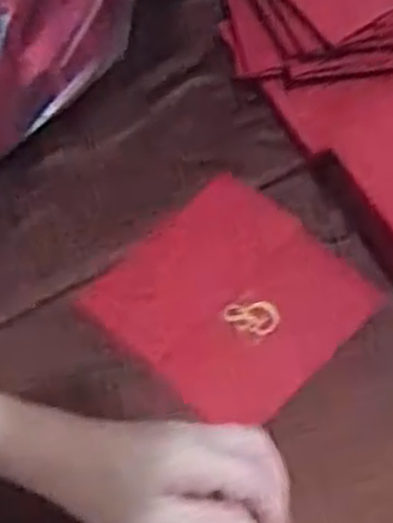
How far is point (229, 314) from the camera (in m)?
0.487
